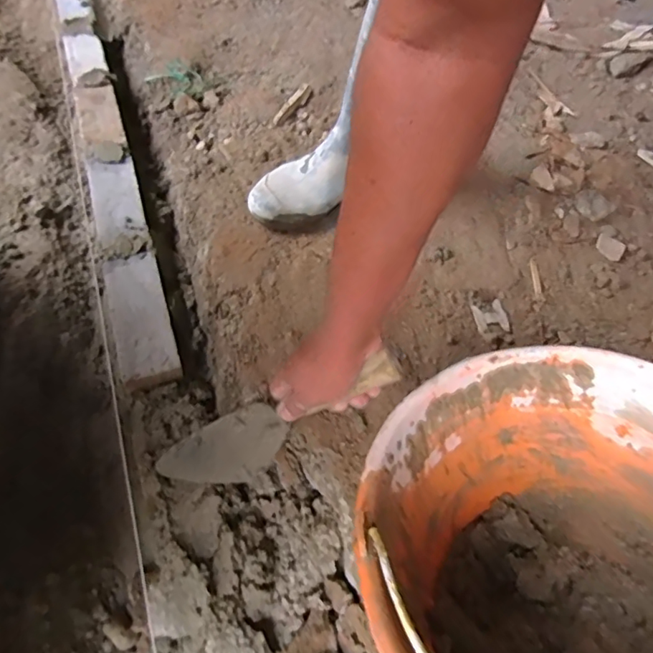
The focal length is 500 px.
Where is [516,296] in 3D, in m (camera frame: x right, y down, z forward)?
(0.269, -0.045, 0.738)

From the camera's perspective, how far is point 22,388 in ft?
2.095

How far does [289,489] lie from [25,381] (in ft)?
1.225

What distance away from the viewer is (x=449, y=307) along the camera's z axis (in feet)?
2.351

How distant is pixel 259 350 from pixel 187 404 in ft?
0.370

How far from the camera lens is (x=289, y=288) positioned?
0.699m

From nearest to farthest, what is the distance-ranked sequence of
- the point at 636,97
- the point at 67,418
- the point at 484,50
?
1. the point at 484,50
2. the point at 67,418
3. the point at 636,97

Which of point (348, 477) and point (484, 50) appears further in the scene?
point (348, 477)

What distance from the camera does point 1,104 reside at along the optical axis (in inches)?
35.23

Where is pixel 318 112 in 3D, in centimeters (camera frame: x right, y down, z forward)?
(-1.6, -40.1, 92.0)

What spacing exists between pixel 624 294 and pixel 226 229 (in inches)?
23.22

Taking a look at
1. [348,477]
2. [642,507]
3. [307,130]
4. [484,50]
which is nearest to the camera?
[484,50]

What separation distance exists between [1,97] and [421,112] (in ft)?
3.102

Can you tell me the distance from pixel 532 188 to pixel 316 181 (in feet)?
1.184

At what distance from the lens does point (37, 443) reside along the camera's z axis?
2.007 ft

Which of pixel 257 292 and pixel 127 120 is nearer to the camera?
pixel 257 292

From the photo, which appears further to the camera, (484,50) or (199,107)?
(199,107)

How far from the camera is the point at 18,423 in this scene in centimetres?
61.4

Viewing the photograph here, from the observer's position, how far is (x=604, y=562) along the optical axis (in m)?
0.488

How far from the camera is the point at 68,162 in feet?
2.884

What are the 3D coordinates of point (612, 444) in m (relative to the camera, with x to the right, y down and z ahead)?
(0.255, 0.104, 0.478)

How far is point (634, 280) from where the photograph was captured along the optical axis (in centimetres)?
77.4

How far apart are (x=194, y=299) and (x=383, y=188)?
1.436 ft
